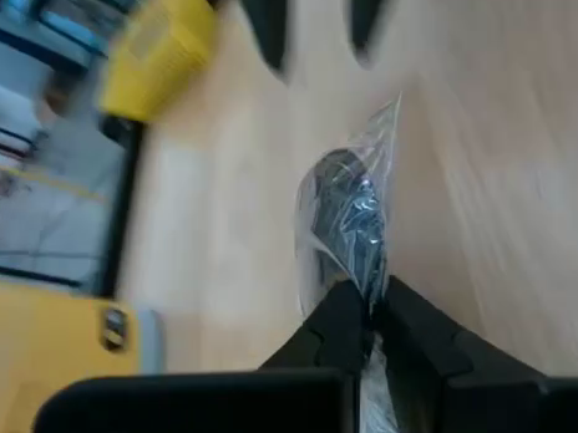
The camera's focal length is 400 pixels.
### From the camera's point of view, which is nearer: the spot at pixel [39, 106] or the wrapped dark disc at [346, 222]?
The wrapped dark disc at [346, 222]

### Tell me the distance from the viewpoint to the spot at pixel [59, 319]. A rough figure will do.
11 inches

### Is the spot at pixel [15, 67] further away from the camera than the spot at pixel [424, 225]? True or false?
True

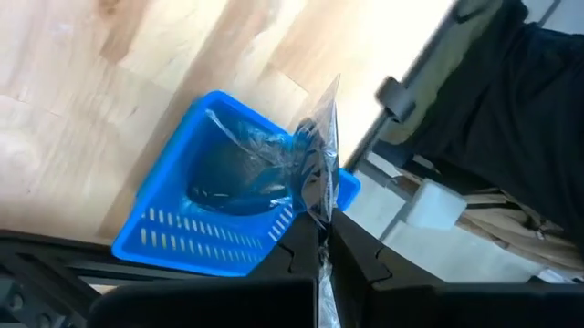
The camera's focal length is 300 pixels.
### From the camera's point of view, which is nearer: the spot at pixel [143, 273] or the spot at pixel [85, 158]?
The spot at pixel [85, 158]

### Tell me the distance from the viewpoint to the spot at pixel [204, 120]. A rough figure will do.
8 inches

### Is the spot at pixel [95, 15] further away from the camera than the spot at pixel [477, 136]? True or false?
False

